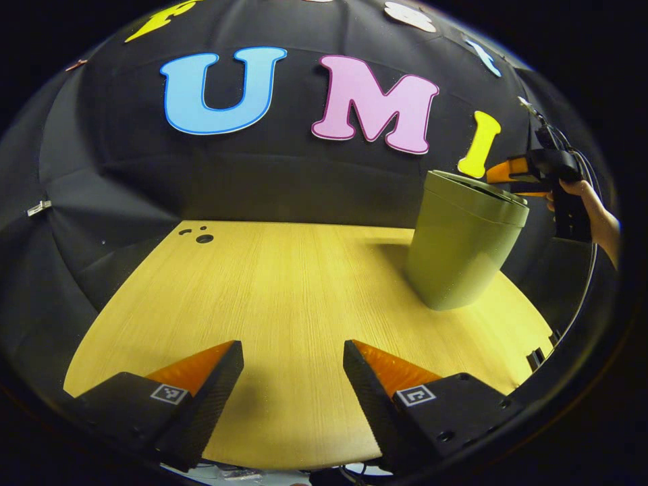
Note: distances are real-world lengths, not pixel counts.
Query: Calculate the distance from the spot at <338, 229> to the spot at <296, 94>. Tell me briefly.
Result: About 0.497 m apart.
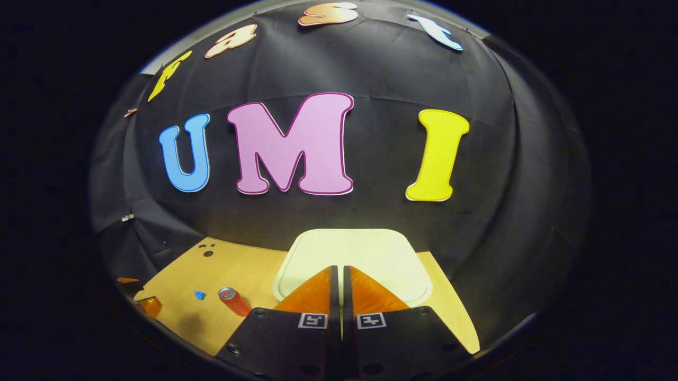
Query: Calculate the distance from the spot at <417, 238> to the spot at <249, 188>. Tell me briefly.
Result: About 0.587 m apart.
